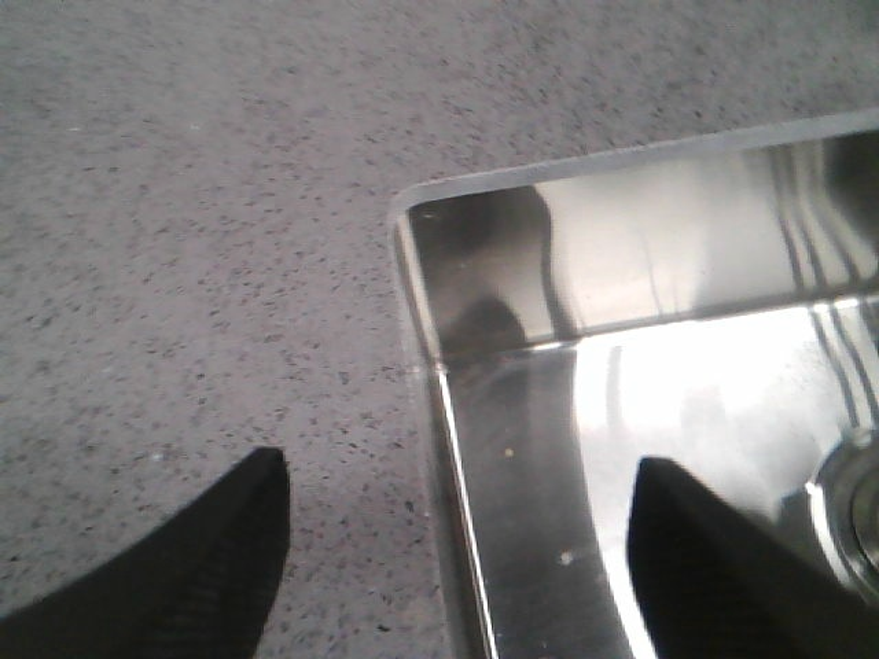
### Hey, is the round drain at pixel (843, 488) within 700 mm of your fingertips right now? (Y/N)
Y

